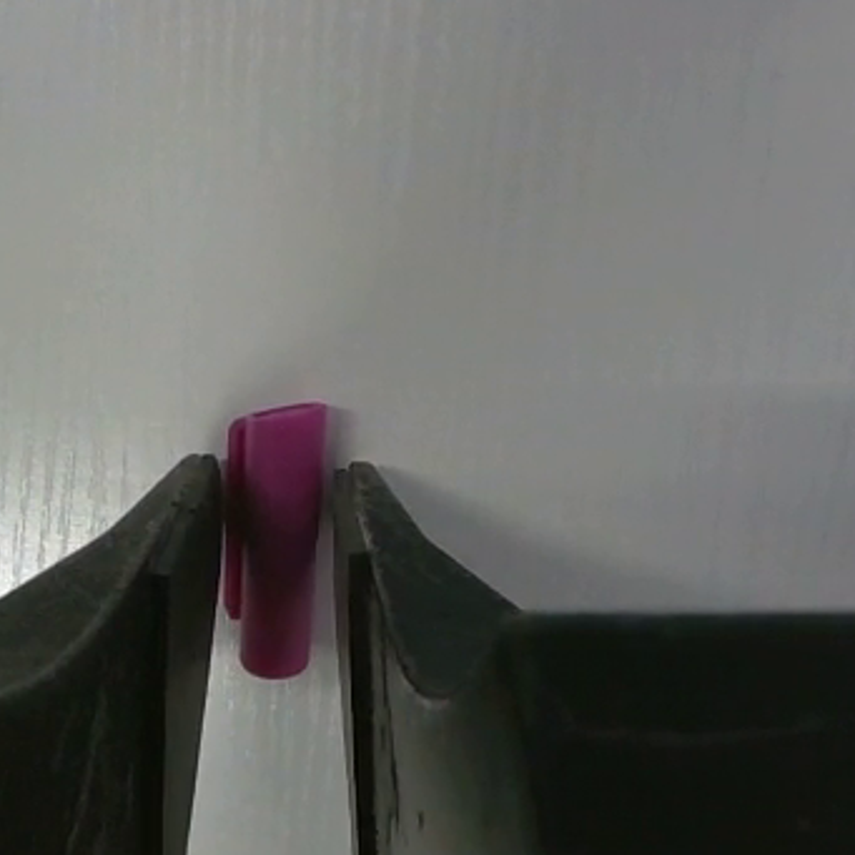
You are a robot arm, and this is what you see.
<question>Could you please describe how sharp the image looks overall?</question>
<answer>Somewhat soft and grainy.</answer>
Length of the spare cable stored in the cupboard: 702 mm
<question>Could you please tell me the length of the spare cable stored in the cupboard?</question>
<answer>702 mm</answer>
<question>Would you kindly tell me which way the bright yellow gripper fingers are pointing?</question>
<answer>The fingers are black, not yellow; they point up the image.</answer>
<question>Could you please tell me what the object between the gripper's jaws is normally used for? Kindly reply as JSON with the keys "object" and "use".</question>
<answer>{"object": "pen or marker cap", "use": "covering the tip of a pen or marker so it doesn't dry out"}</answer>
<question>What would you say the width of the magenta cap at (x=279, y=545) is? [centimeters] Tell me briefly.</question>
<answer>The magenta cap at (x=279, y=545) is roughly 1.4 centimeters across.</answer>
